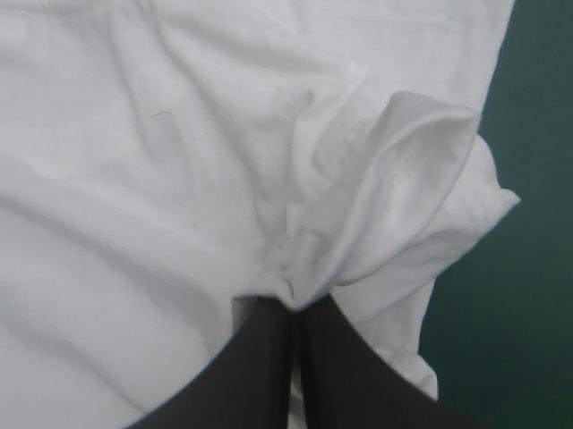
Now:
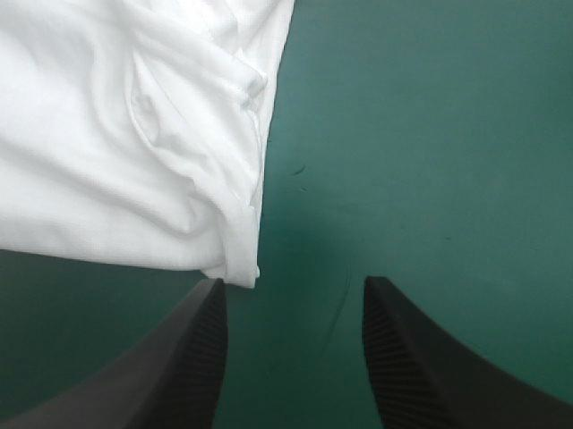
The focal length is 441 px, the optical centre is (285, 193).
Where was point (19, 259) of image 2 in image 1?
out of view
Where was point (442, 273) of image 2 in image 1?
out of view
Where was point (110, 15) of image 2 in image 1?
[227, 266]
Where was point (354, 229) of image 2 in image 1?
out of view
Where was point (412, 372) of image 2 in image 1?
on the gripper
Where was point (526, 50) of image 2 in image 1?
out of view
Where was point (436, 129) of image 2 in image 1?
out of view
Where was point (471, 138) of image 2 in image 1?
out of view
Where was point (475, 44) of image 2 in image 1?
out of view
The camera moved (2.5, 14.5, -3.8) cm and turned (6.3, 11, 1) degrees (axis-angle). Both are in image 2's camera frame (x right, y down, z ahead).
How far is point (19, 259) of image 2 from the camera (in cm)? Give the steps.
In image 1: out of view, so can't triangulate
Depth: about 23.5 cm
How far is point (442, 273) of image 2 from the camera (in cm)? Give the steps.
In image 1: out of view, so can't triangulate
Depth: about 24.4 cm
